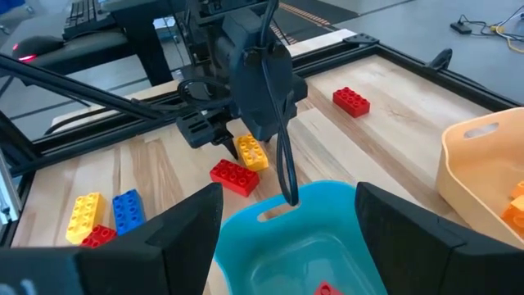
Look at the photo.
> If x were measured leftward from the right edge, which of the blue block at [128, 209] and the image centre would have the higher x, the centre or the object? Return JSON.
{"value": "the object"}
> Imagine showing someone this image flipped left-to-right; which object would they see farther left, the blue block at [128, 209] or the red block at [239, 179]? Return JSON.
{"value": "the red block"}
